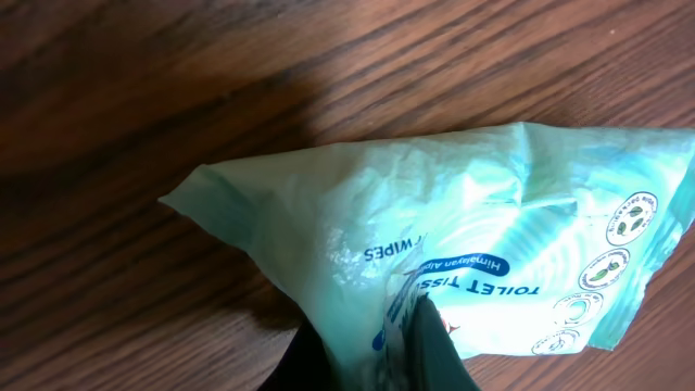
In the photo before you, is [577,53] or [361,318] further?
[577,53]

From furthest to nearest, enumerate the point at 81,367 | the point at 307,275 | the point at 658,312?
the point at 658,312, the point at 81,367, the point at 307,275

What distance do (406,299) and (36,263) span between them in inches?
3.08

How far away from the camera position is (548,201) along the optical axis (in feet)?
0.277

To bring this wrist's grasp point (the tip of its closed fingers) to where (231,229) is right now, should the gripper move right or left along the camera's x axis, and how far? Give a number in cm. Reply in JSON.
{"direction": "left", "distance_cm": 2.4}

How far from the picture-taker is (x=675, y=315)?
18.4 centimetres

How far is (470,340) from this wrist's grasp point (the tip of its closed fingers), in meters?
0.037

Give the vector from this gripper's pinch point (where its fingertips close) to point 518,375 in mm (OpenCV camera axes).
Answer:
(75, 45, 58)

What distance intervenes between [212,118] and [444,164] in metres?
0.051

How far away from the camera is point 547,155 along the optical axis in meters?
0.087

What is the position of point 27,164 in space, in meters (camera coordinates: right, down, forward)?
(-0.061, -0.006, 0.066)

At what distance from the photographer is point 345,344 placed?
0.066 m

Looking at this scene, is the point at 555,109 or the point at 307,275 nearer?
the point at 307,275

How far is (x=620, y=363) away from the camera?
18.3cm

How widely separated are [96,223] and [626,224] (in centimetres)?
12.8

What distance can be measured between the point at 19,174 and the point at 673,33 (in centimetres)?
17.6

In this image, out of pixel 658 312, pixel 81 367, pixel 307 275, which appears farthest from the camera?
pixel 658 312

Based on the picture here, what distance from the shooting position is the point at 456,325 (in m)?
0.096

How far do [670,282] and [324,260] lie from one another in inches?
7.67

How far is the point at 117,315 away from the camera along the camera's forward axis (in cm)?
8.3

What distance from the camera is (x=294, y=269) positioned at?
0.213ft

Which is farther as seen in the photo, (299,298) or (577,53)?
(577,53)

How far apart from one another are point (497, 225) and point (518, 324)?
1.45 inches

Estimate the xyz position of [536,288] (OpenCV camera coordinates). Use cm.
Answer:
(5.0, 2.5, 9.4)

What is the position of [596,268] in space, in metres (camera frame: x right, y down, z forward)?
(0.068, 0.020, 0.097)

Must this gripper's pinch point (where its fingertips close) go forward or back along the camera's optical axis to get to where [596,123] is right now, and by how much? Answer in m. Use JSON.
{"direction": "forward", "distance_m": 0.018}

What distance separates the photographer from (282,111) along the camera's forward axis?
7.8 centimetres
